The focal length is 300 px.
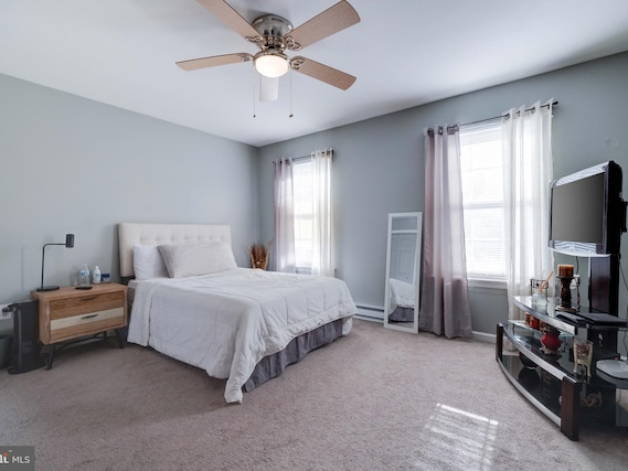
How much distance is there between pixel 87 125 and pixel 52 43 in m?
1.02

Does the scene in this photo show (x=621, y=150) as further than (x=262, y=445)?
Yes

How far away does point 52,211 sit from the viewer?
292 centimetres

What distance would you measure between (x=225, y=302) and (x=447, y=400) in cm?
170

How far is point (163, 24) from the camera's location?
2.10 m

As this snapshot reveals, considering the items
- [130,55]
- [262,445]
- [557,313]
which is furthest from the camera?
[130,55]

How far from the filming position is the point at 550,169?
8.98 feet

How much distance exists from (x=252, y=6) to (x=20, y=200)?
2.72 metres

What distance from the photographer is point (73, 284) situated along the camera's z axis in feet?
10.0

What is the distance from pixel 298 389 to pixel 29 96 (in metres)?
3.61

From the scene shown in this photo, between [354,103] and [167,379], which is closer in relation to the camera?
[167,379]

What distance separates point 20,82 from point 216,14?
244 cm

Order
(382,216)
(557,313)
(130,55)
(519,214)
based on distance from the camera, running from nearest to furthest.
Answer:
1. (557,313)
2. (130,55)
3. (519,214)
4. (382,216)

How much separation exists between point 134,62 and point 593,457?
4069mm

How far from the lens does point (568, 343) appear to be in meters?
2.24

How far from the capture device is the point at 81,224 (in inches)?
122

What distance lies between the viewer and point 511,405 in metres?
1.96

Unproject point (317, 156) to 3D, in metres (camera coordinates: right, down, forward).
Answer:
(0.05, -1.15, 4.31)

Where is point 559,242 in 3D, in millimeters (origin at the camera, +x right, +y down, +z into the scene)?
(1956, 53, 2391)

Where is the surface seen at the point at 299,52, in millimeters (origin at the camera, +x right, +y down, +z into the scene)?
(-120, -1544, 2505)

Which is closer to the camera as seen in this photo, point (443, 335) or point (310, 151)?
point (443, 335)

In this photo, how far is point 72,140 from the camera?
305cm

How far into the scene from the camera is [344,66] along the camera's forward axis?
8.75ft
